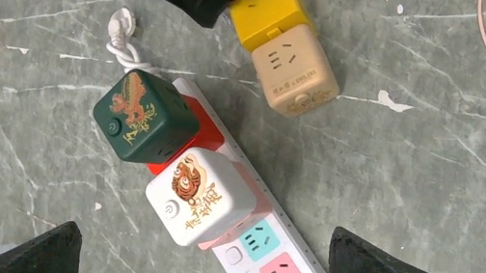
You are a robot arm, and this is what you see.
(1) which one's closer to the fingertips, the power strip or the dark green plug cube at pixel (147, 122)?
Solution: the dark green plug cube
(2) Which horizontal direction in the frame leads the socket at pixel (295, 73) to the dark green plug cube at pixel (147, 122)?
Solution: left
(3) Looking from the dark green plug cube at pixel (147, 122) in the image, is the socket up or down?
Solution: up
